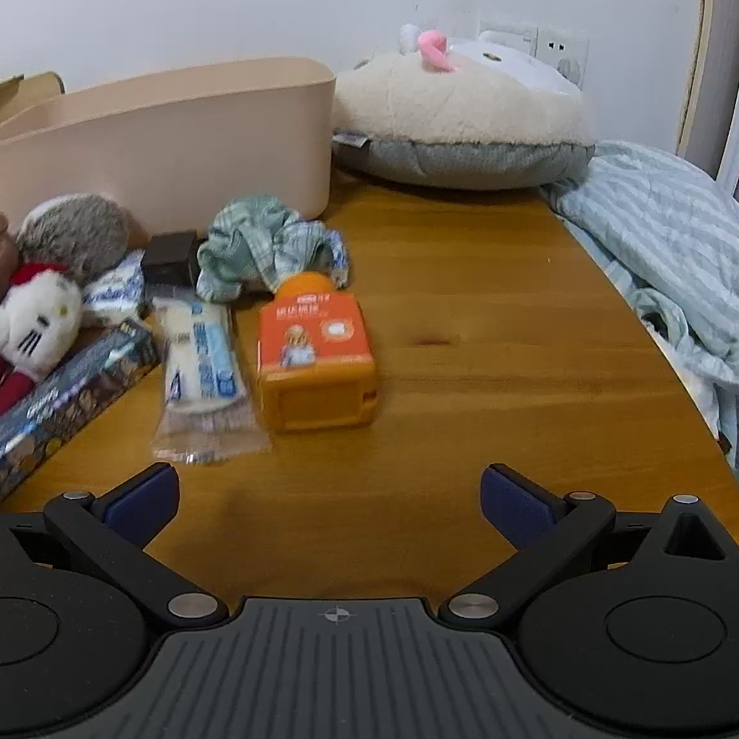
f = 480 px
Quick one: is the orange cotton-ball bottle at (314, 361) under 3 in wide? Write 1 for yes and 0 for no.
1

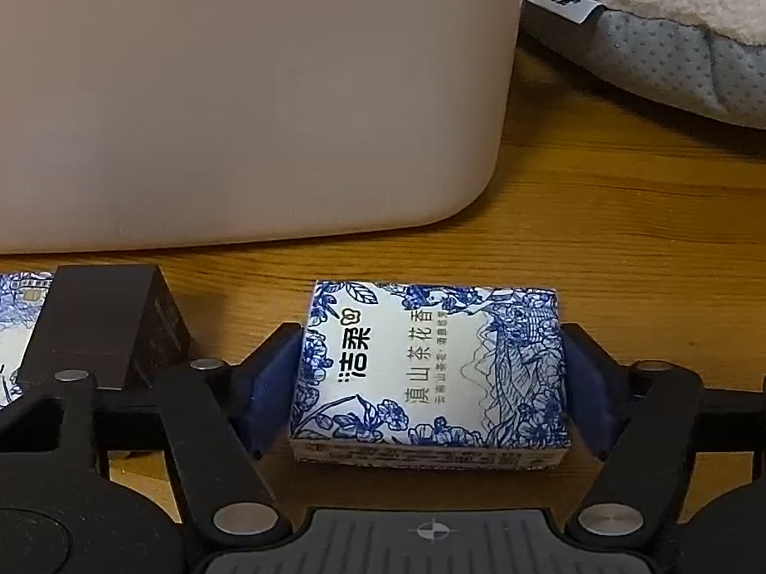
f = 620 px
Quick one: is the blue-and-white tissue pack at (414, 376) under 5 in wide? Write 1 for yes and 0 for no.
1

